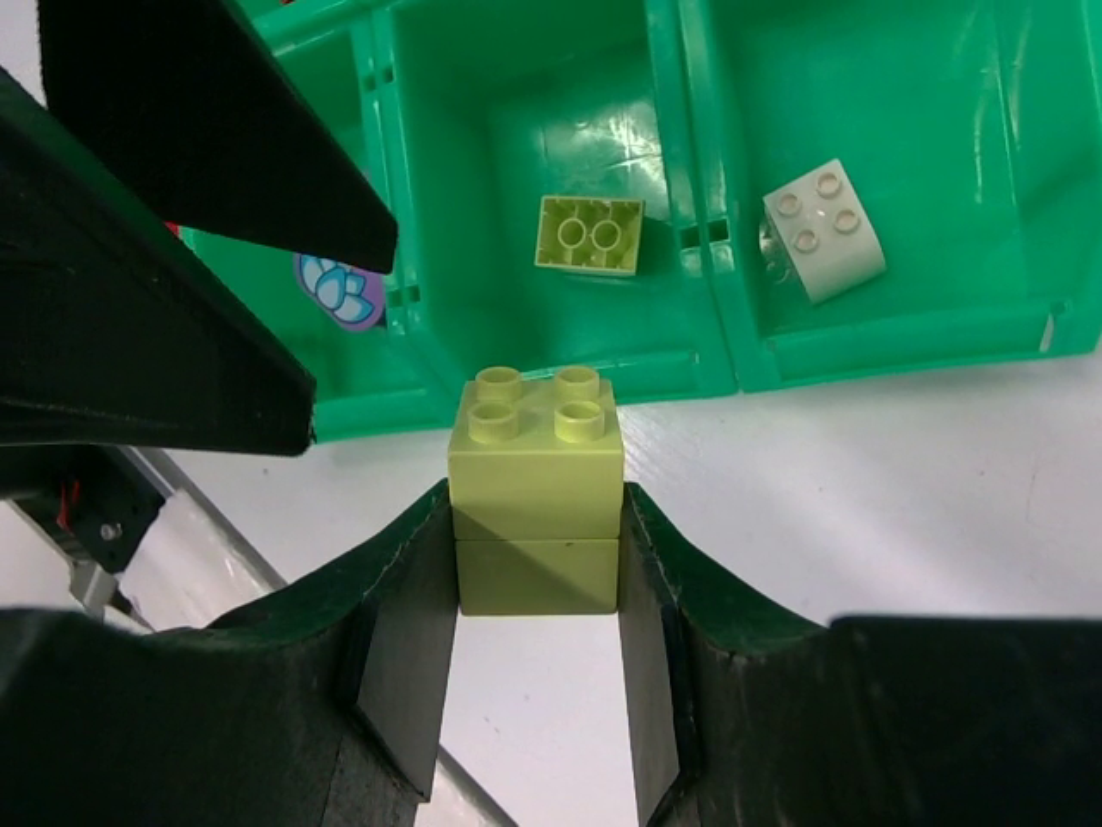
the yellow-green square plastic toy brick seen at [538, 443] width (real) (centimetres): 3
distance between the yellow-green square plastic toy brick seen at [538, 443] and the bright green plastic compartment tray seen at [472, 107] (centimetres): 25
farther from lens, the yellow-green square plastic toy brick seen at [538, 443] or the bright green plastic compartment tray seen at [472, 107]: bright green plastic compartment tray
